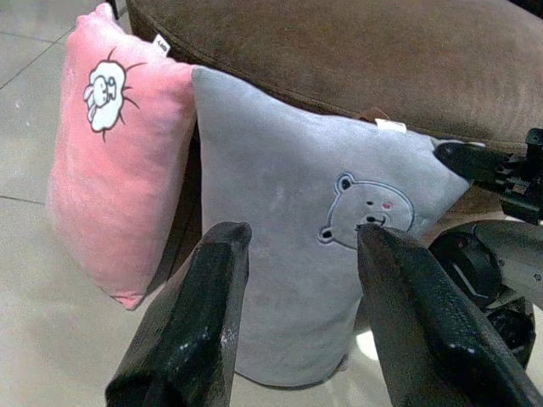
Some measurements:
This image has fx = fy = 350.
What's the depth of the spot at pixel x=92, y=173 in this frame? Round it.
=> around 43 centimeters
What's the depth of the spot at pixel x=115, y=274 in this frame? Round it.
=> around 51 centimeters
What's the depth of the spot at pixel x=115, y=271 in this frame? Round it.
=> around 50 centimeters
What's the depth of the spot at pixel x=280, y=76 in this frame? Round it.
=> around 37 centimeters
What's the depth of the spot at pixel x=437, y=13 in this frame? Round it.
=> around 42 centimeters
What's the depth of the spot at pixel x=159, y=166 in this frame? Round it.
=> around 42 centimeters
